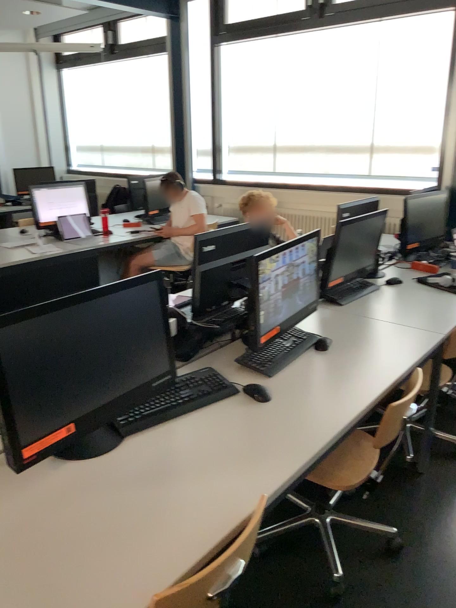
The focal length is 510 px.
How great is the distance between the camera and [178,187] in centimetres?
468

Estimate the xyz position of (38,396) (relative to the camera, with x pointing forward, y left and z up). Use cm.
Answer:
(129, 48, -25)

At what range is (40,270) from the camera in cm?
169

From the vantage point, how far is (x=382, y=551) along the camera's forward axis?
203cm

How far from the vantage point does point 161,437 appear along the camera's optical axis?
4.99ft

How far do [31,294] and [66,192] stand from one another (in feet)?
11.4

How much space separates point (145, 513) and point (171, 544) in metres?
0.12

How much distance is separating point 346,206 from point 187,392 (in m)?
1.63

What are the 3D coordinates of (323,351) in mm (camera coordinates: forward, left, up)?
(2131, -404, -228)

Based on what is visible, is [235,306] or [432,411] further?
[432,411]

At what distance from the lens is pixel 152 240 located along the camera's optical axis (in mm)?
4832

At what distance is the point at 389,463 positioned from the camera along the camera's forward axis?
100 inches

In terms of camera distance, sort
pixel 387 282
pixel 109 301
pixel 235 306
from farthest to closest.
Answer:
1. pixel 387 282
2. pixel 235 306
3. pixel 109 301

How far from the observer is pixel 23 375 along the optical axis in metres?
1.25

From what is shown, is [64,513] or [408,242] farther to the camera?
[408,242]

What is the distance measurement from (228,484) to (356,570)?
0.97 metres

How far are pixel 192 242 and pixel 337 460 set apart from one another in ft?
3.62

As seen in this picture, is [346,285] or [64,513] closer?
[64,513]

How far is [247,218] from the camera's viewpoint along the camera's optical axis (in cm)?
263

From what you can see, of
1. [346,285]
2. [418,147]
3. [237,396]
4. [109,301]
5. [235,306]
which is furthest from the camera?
[418,147]

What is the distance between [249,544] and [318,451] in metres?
0.46

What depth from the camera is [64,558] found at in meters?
1.08

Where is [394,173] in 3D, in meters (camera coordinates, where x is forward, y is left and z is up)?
(4.75, -1.57, 1.16)
